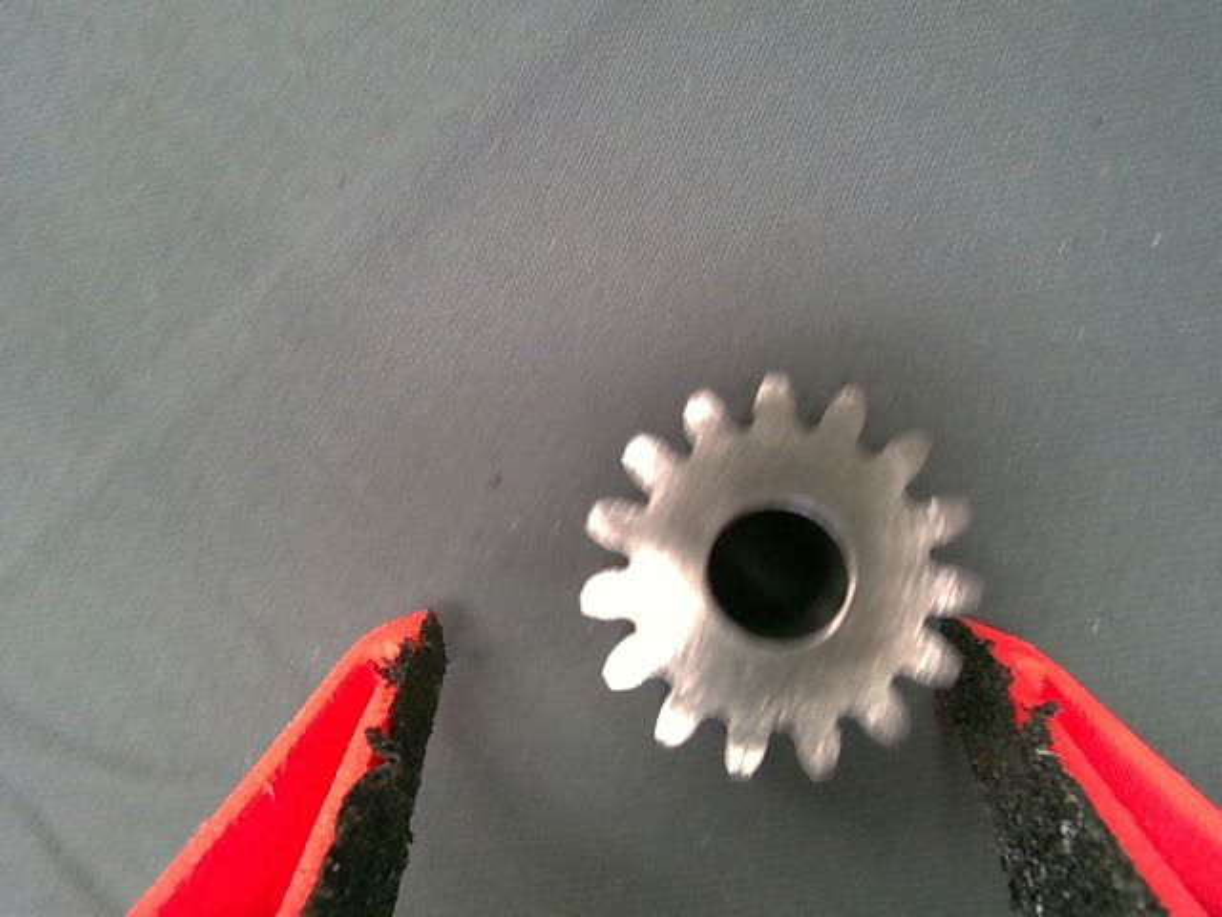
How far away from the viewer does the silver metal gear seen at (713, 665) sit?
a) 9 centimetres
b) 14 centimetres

a) 9 centimetres

